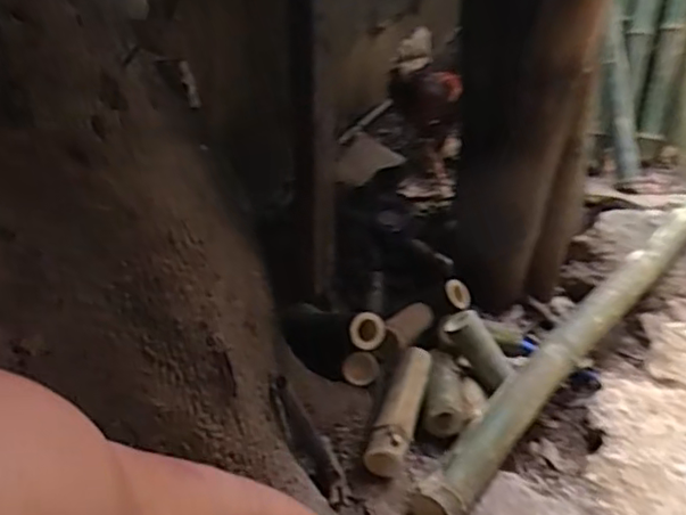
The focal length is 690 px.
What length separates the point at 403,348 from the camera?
126.2cm

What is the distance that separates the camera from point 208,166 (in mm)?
793

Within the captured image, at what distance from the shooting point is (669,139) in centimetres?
217.4

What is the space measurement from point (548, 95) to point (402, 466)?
0.72m

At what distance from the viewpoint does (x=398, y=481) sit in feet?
3.48

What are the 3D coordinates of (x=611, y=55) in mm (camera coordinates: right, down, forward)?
(773, -581, 1993)

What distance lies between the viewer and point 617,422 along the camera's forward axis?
4.065ft

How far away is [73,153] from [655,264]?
1.30m

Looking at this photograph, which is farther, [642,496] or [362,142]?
[362,142]

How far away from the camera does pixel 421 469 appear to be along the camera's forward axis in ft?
3.62

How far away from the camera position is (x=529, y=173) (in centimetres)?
142.9

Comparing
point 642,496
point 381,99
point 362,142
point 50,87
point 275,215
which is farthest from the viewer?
point 381,99

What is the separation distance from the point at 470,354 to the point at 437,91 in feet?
4.06

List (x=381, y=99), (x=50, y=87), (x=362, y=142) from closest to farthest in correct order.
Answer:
(x=50, y=87) → (x=362, y=142) → (x=381, y=99)

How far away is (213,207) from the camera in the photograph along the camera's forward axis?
0.74 metres

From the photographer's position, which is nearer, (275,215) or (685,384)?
(685,384)

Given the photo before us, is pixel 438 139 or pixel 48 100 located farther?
pixel 438 139

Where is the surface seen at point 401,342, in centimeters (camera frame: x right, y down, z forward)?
(10.6, 15.5, 126.3)

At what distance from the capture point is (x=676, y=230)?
1.60 m

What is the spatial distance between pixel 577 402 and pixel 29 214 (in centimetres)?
114.0

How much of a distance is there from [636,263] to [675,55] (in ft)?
3.15

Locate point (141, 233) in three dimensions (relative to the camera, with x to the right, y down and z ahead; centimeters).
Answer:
(-17.3, -2.1, 59.5)

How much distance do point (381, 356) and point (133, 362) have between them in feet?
2.26
